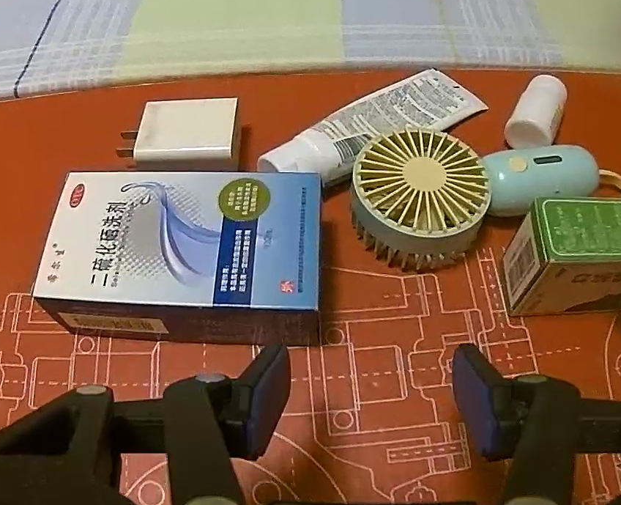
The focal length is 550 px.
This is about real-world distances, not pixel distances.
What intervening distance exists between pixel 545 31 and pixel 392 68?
0.403ft

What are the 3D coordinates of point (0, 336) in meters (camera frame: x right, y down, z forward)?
(-0.152, 0.042, 0.235)

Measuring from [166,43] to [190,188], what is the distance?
0.511 ft

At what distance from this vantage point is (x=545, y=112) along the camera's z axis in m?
0.266

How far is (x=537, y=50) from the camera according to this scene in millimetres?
321

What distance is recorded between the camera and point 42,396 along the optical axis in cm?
22.1

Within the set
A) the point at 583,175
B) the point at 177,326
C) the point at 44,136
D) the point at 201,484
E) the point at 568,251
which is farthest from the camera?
the point at 44,136

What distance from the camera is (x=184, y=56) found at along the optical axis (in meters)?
0.323

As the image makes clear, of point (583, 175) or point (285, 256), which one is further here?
point (583, 175)

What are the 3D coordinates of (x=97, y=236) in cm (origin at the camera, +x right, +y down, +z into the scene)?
(-8.9, -0.6, 21.6)

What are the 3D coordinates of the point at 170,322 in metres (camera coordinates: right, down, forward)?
(-0.057, 0.029, 0.216)

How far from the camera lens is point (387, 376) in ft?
0.738

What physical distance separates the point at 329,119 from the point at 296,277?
10.2 centimetres

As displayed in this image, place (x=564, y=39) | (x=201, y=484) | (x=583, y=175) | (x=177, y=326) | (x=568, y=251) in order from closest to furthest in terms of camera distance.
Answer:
(x=201, y=484)
(x=568, y=251)
(x=177, y=326)
(x=583, y=175)
(x=564, y=39)

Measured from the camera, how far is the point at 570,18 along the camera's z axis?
34.4cm

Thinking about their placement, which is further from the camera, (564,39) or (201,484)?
(564,39)

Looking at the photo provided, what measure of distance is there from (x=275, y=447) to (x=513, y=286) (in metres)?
0.122

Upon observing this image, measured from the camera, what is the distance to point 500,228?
0.852ft

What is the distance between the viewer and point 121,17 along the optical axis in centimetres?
34.5

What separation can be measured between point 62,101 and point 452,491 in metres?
0.305

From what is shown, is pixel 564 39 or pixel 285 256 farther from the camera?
pixel 564 39

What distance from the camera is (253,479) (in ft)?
0.672

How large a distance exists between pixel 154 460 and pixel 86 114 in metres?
0.205
